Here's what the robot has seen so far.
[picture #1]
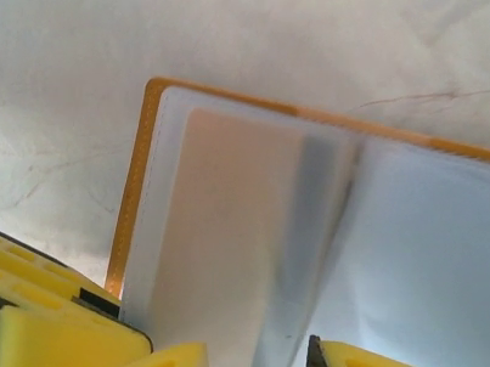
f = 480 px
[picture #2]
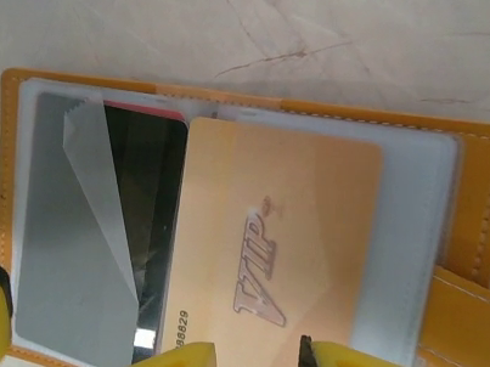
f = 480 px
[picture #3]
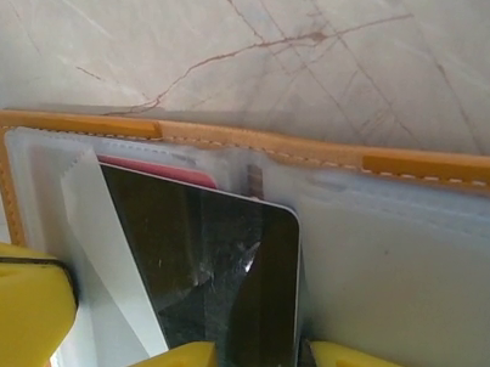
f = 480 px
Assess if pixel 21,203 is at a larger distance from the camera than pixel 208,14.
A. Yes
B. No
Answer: A. Yes
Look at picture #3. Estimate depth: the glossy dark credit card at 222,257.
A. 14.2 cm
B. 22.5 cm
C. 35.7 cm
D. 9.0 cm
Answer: D. 9.0 cm
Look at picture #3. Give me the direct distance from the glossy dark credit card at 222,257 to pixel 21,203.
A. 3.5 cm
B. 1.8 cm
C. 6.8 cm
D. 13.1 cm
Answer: C. 6.8 cm
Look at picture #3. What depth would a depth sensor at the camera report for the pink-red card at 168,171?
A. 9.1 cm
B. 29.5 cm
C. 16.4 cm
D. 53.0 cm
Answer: A. 9.1 cm
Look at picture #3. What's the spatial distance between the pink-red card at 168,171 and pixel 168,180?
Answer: 0.2 cm.
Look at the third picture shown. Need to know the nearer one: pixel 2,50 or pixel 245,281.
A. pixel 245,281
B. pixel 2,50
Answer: A. pixel 245,281
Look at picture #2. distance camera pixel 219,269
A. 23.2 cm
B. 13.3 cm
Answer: B. 13.3 cm
